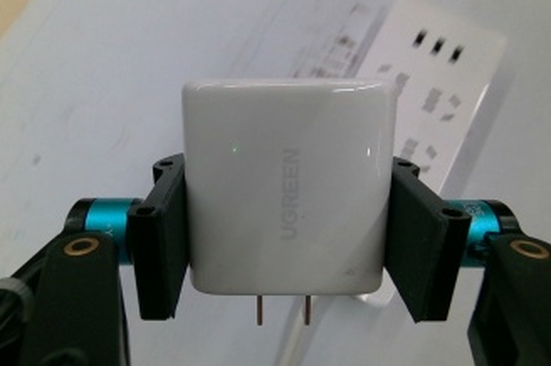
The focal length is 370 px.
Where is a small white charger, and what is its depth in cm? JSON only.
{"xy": [289, 140], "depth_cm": 8.3}
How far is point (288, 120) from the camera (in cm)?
8.2
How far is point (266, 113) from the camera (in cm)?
8.2
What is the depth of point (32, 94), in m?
0.306
